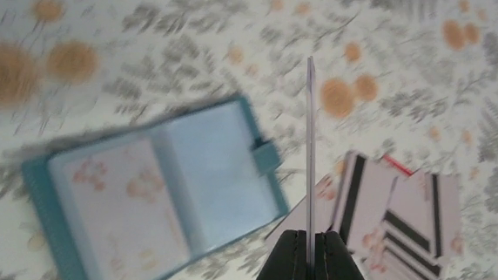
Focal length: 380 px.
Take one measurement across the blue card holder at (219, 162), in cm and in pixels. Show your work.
Real size ≈ 15.9 cm
Opposite edges: (50, 244), (279, 157)
Apparent size = √((279 - 50)² + (244 - 157)²) = 245 px
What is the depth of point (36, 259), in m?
0.22
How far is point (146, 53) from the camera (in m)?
0.28
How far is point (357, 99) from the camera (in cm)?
37.8
